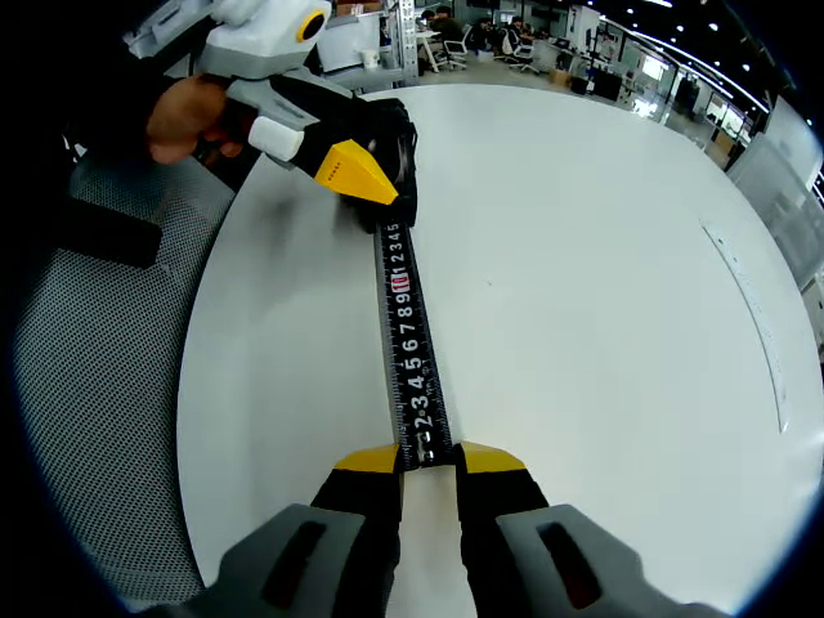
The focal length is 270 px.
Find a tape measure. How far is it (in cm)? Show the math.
Pixel: (416, 395)
Edges: (383, 350), (430, 340)
Size in the image = sqrt((430 - 383)^2 + (350 - 340)^2) = 48 px
Physical size ≈ 2.4 cm
Depth = focal length * physical size / size in the image = 270 * 2.4 / 48 = 13.5 cm
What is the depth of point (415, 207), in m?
0.178
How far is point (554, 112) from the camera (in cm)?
33.0
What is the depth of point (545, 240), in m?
0.187
